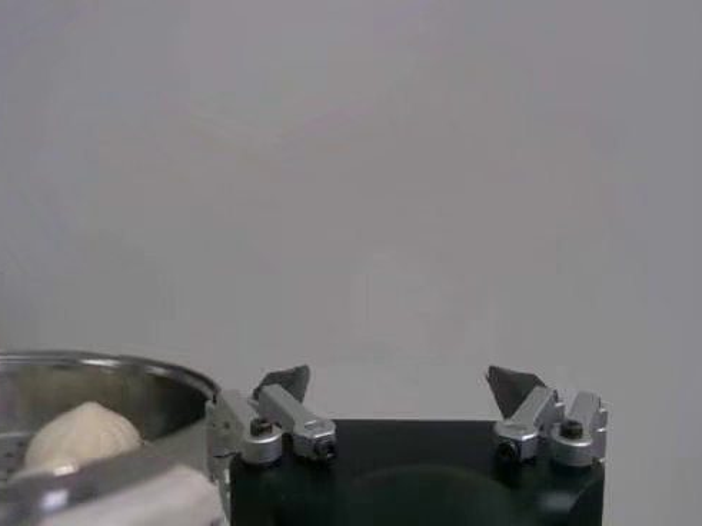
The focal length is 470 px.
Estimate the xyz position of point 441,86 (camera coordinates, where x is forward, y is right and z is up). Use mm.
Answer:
(526, 103, 200)

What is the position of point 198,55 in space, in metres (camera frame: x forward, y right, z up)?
(0.722, -0.231, 0.315)

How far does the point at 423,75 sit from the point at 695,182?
0.985ft

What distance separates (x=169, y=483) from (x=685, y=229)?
0.44m

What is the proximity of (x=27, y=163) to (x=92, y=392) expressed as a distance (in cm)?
68.0

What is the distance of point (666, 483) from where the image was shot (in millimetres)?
386

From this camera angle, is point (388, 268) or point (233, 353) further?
point (233, 353)

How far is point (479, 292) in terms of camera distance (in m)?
0.48

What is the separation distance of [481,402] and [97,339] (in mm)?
625

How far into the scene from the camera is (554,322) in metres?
0.44

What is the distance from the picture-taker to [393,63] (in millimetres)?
557

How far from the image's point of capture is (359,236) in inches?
22.11

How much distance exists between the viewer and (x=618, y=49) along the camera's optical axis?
43.6 centimetres

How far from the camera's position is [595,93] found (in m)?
0.44

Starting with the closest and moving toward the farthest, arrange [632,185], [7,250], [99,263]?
[632,185] → [99,263] → [7,250]

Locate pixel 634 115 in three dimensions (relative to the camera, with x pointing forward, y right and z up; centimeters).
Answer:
(42.1, 26.5, 13.8)

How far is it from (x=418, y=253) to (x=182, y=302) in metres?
0.37

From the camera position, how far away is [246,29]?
67.7 cm

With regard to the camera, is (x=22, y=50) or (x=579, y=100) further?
(x=22, y=50)

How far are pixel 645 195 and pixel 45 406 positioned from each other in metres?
0.58

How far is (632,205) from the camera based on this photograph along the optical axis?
16.25 inches

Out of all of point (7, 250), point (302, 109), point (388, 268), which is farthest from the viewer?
point (7, 250)

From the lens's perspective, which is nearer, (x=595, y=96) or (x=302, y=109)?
(x=595, y=96)
